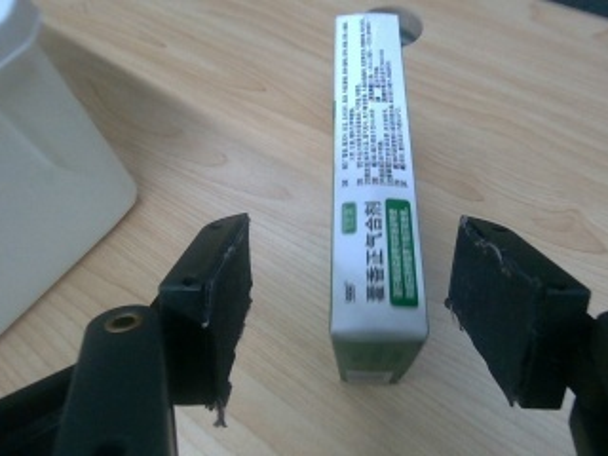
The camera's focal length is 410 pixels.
Estimate the real-world distance between the spot at (2, 187) and the upright green-and-white carton at (375, 190).
A) 15.4 cm
B) 32.1 cm
=> A
Is the spot at (2, 187) further away from the camera than the upright green-and-white carton at (375, 190)?
A) Yes
B) No
=> A
Let me know the depth of the spot at (247, 103).
A) 28.5 cm
B) 13.3 cm
C) 6.2 cm
D) 2.9 cm
=> A
Next: the spot at (234, 392) or the spot at (601, 35), which is closer to the camera?
A) the spot at (234, 392)
B) the spot at (601, 35)
=> A
What is the distance between the camera and the spot at (521, 209)?
A) 10.8 cm
B) 5.1 cm
C) 23.1 cm
=> C
Depth reading at the spot at (498, 426)?
A) 18.2 cm
B) 5.7 cm
C) 8.4 cm
D) 12.3 cm
=> A
What is the depth value of the spot at (312, 301)?
A) 55.9 cm
B) 90.0 cm
C) 21.5 cm
D) 34.7 cm
=> C
From the spot at (601, 35), how far is the spot at (312, 301)?
A) 28.5 cm
B) 47.3 cm
C) 78.5 cm
=> A
